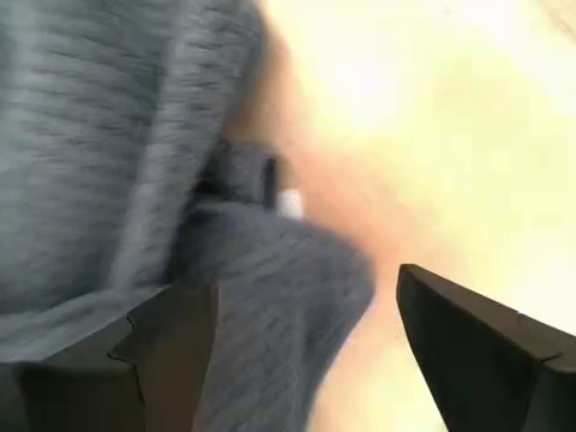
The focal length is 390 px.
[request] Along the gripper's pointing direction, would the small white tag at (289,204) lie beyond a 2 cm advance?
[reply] Yes
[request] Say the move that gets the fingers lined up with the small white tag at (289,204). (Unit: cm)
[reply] Left by 0.6 cm and up by 0.7 cm
